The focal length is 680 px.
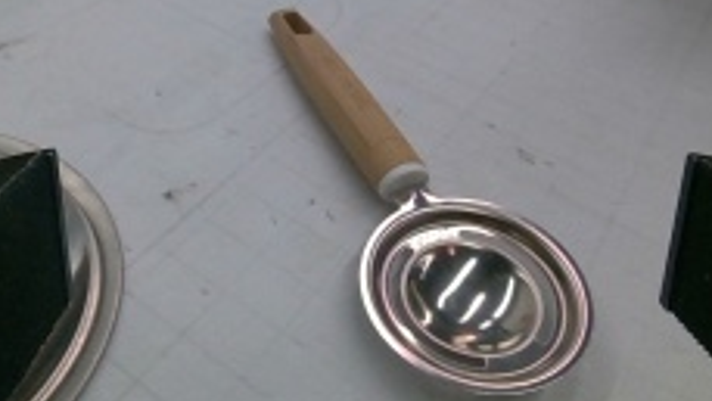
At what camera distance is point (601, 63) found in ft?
1.137

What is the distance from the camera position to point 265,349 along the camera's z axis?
0.209m

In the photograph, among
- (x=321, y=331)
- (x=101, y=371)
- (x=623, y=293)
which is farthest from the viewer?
(x=623, y=293)

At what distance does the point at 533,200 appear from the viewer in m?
0.272

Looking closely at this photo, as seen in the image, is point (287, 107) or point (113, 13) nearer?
point (287, 107)

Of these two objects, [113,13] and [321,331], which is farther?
[113,13]

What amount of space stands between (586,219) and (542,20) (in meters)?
0.142

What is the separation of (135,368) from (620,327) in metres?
0.158

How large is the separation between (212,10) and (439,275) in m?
0.182

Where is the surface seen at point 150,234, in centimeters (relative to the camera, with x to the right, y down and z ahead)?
(-7.1, 1.2, 22.9)

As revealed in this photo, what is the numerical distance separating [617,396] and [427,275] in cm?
6.7

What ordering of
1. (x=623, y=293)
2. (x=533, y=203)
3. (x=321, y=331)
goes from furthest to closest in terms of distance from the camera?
(x=533, y=203) → (x=623, y=293) → (x=321, y=331)

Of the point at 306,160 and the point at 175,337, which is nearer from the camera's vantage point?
the point at 175,337

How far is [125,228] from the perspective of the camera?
0.753ft

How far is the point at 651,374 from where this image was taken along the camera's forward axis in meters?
0.227

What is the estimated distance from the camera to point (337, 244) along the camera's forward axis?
0.241 metres

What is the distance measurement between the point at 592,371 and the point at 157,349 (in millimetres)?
136

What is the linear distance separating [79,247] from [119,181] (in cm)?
3.4

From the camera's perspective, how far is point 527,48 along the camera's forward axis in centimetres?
34.5

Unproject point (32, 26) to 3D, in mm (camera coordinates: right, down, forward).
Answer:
(-149, -80, 294)

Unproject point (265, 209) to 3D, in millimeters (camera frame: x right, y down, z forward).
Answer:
(-33, 3, 246)

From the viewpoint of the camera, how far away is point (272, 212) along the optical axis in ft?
0.803

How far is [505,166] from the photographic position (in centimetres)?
28.3
